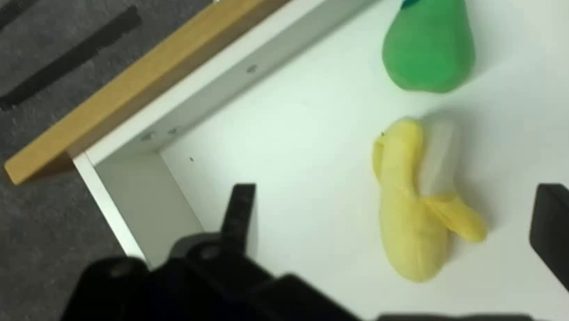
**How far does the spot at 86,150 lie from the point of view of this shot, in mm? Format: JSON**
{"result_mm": 383}

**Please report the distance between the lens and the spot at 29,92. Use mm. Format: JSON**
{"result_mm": 1357}

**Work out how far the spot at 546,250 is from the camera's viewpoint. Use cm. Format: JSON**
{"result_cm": 15.0}

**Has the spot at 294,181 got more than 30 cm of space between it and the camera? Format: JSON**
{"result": true}

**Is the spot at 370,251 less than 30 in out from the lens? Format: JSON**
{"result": true}

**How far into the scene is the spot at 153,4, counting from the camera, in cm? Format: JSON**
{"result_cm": 121.6}

